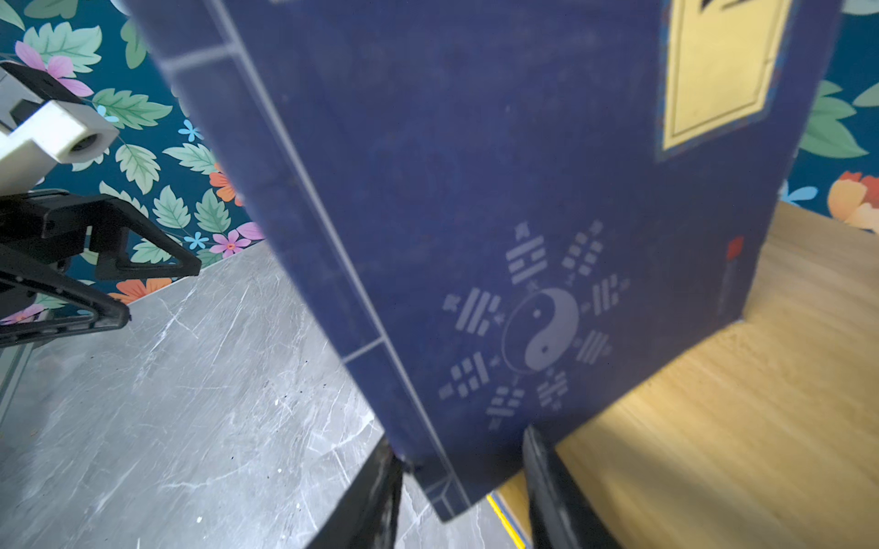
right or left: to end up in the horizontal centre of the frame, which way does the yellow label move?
left
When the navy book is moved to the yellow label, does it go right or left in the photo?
right
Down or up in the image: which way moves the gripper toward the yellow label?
up
